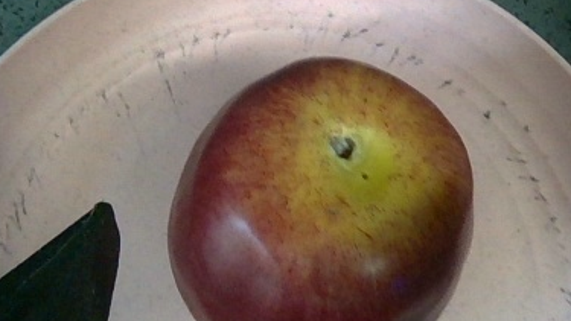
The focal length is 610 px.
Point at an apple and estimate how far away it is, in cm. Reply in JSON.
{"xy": [322, 221], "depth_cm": 12.4}
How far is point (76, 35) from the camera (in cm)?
20.2
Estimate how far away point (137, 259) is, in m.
0.19
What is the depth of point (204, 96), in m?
0.21
